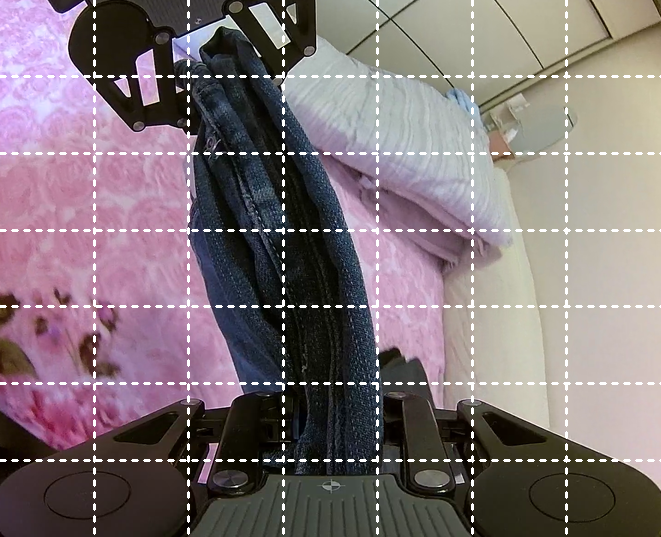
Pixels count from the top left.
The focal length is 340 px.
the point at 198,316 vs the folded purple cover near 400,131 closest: The point at 198,316
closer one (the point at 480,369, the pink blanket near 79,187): The pink blanket near 79,187
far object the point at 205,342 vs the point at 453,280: The point at 453,280
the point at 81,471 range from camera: 46 mm
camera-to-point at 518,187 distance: 1250 mm
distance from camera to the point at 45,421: 266 mm
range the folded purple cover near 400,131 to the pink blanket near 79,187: 717 mm
